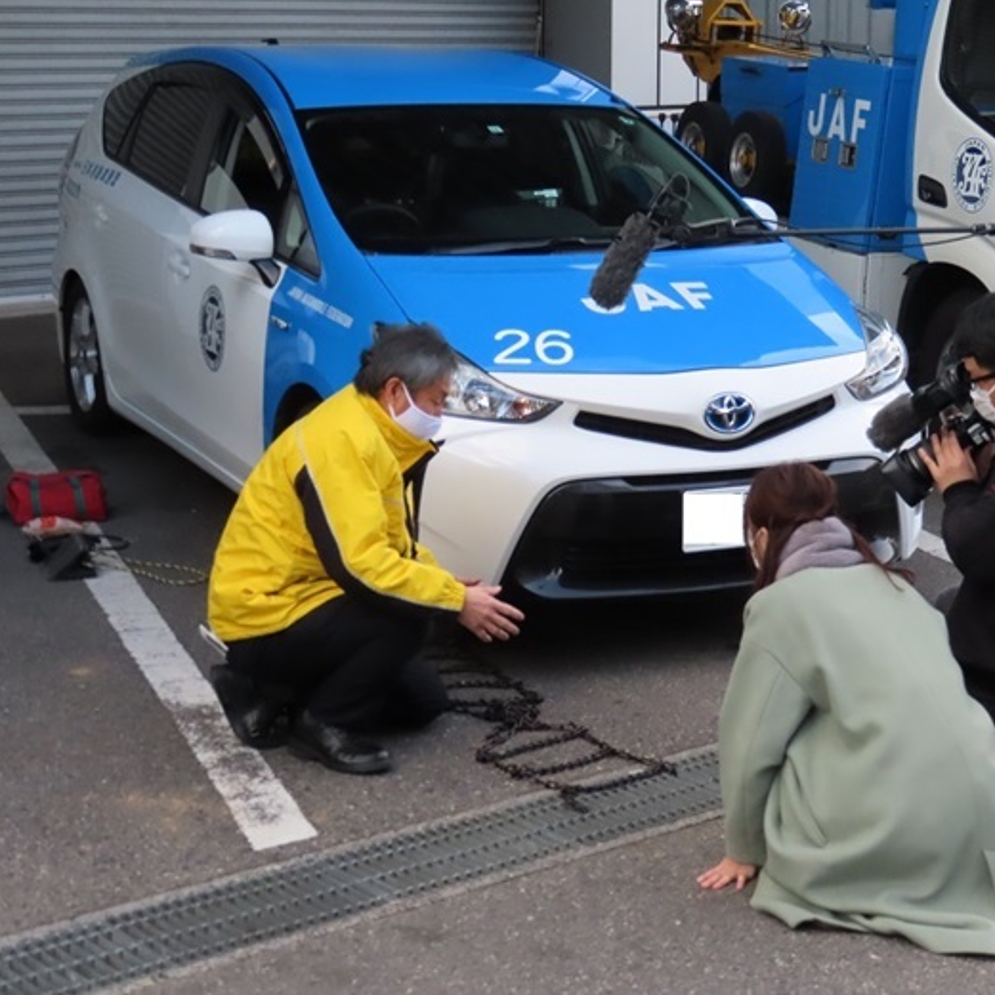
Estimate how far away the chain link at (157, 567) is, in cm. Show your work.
Opposite edges: (94, 545), (206, 582)
True span: about 38.4 cm
Span in pixels = sqrt((206 - 94)^2 + (582 - 545)^2) = 118 px
Focal length: about 1880 px
Distance = focal length * true span / span in pixels = 1880 * 38.4 / 118 = 611.8 cm
